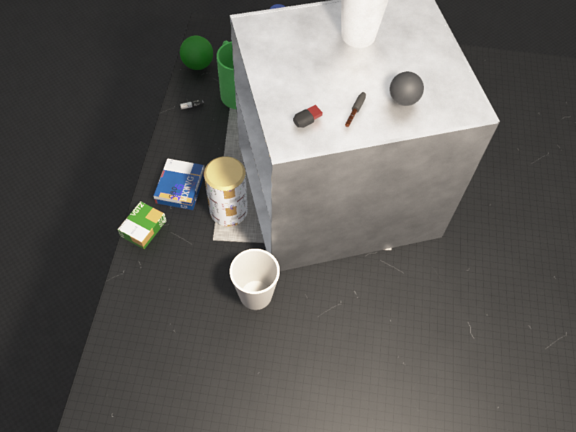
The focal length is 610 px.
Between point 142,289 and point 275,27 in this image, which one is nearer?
point 275,27

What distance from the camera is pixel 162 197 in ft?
3.498

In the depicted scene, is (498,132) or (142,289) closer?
(142,289)

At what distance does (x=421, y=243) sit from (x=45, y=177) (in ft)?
4.366

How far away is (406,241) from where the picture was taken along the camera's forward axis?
1045 millimetres

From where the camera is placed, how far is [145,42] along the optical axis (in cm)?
224.5

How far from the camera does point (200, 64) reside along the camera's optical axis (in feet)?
3.997

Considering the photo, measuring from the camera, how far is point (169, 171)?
43.07 inches

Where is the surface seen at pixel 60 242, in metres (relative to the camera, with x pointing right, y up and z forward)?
(-0.673, -0.078, 1.812)

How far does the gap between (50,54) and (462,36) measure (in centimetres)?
151.3

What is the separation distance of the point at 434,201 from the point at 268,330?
0.328m

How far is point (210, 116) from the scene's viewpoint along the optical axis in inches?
47.01

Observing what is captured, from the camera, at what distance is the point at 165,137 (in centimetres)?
116.5

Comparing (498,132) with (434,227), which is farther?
(498,132)

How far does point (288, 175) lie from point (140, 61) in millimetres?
1585

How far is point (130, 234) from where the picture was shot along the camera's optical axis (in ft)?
3.364

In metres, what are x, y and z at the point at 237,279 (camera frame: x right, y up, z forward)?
(-0.080, -0.099, 0.963)

